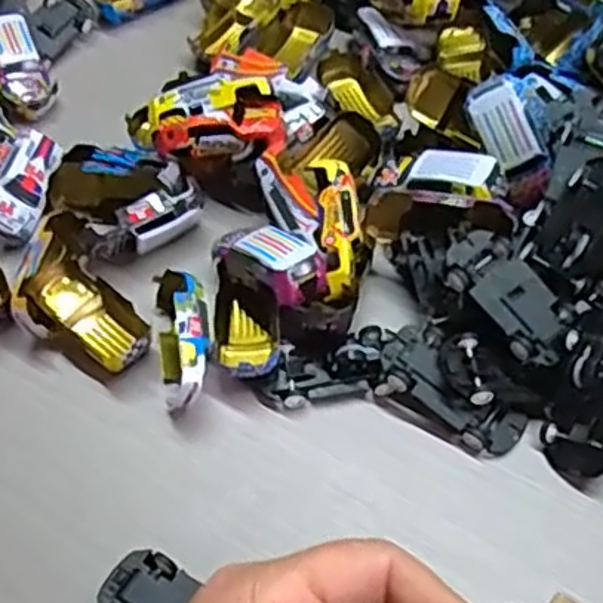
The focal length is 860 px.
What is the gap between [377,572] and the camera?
225mm

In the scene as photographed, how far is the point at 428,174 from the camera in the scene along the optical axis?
0.416 m

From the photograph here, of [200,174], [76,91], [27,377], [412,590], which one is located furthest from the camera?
[76,91]

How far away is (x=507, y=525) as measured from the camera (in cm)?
33.6

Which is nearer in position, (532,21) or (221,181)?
(221,181)

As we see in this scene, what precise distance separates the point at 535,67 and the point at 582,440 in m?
0.211

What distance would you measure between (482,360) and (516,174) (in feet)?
0.345

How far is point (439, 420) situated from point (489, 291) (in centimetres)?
5.8

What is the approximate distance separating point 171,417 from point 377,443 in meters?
0.089

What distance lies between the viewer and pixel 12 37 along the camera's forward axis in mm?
487

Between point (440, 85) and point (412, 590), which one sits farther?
point (440, 85)

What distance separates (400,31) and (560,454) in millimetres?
263

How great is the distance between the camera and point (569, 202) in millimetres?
379

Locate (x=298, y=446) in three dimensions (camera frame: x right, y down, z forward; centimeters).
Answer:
(-0.1, 6.1, 35.8)

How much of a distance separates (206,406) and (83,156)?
0.503 ft

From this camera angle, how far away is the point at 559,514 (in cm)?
34.0

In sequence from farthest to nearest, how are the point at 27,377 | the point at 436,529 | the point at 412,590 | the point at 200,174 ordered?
the point at 200,174 → the point at 27,377 → the point at 436,529 → the point at 412,590

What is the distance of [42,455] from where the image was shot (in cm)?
35.8

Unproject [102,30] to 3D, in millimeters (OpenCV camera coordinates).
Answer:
(-121, -165, 527)

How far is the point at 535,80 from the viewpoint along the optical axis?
44.8 centimetres

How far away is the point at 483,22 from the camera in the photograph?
19.50 inches

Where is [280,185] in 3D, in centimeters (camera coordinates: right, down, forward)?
(-1.0, -5.2, 39.2)

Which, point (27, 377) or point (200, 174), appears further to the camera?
point (200, 174)
